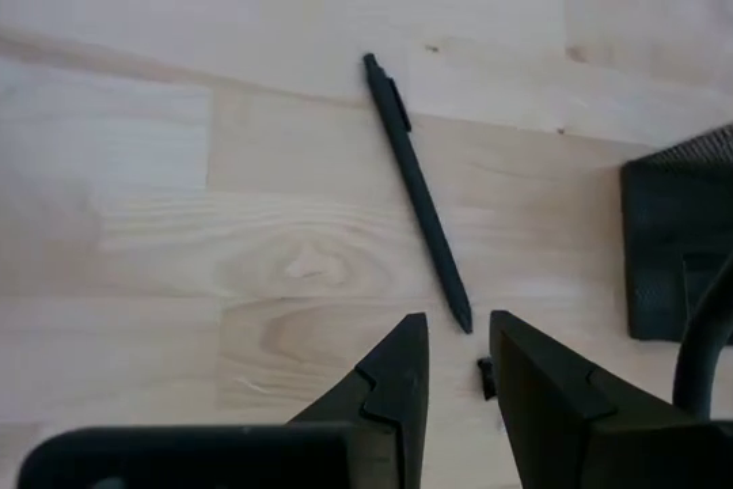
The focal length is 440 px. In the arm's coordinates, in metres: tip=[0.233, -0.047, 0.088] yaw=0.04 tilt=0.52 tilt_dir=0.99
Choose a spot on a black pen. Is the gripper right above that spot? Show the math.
Black pen: pixel (418, 192)
Where the gripper would land: (368, 303)
Offset right in the image: about 0.024 m
Offset up in the image: about 0.053 m
Image right, in the arm's axes = (cos(yaw), sin(yaw)) = (cos(0.04), sin(0.04)) = (0.999, 0.040)
Image up, in the arm's axes = (-sin(yaw), cos(yaw)) = (-0.040, 0.999)
Move = offset right * image right + offset up * image up = 0.024 * (0.999, 0.040) + 0.053 * (-0.040, 0.999) = (0.022, 0.054) m
Goal = tip + move = (0.233, -0.047) + (0.022, 0.054) = (0.255, 0.007) m
Length of the move = sqrt(0.022^2 + 0.054^2) = 0.058 m
Lined up (within 0.02 m)? 0.058 >= 0.02, so no
